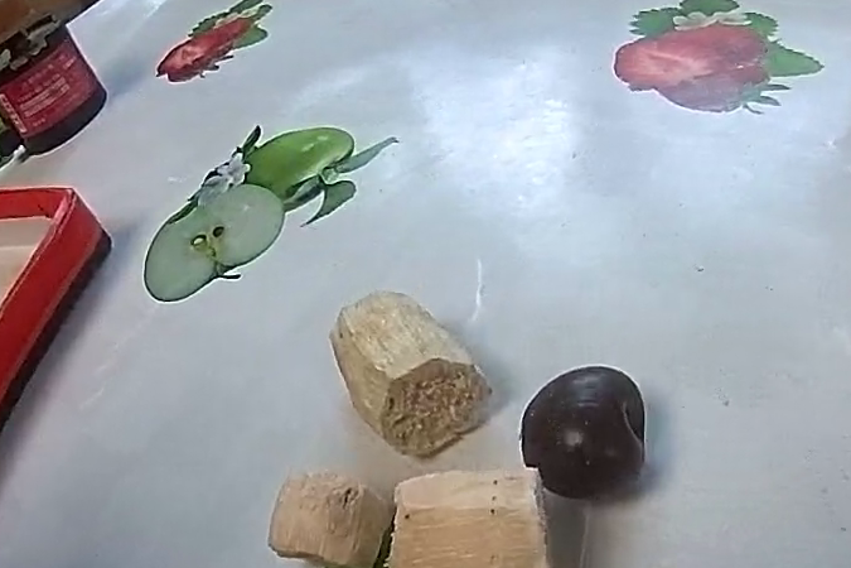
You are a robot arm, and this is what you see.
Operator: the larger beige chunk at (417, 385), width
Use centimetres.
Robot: Close to 2.7 centimetres.
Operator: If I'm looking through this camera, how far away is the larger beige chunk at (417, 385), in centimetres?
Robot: 17.3 centimetres, roughly.
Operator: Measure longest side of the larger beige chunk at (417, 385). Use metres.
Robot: 0.042 metres or so.
